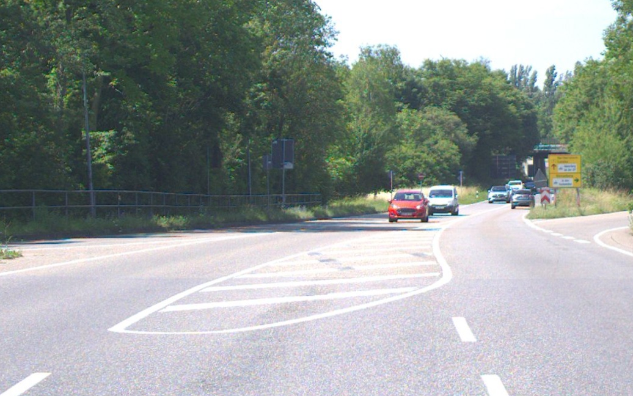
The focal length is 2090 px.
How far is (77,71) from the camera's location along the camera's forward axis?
207 feet

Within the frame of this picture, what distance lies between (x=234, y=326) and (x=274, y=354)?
2972mm

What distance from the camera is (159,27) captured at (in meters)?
70.5

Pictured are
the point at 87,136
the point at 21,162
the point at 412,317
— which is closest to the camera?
the point at 412,317

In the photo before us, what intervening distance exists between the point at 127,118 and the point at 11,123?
10.1 meters

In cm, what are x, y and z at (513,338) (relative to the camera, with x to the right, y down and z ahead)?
(175, 124, 1857)

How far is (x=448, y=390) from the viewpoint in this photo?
14.1 meters

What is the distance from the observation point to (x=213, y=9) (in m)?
72.3

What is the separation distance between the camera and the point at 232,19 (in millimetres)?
78486

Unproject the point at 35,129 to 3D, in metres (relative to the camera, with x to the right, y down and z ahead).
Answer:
(-8.32, -2.02, 62.10)

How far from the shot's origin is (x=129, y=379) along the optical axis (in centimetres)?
1475

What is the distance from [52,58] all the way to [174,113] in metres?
14.4

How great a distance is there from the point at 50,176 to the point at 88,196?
2956mm

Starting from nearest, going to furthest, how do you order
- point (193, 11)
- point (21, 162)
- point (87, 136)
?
point (21, 162)
point (87, 136)
point (193, 11)

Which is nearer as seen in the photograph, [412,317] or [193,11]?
[412,317]

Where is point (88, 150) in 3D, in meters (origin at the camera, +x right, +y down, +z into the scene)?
(-7.57, -1.59, 69.61)

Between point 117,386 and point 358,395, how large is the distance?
169cm

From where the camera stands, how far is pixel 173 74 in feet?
252

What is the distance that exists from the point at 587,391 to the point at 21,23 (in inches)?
2037

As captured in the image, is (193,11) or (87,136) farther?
(193,11)

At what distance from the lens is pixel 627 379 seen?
49.0ft

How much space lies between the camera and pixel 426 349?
17397mm
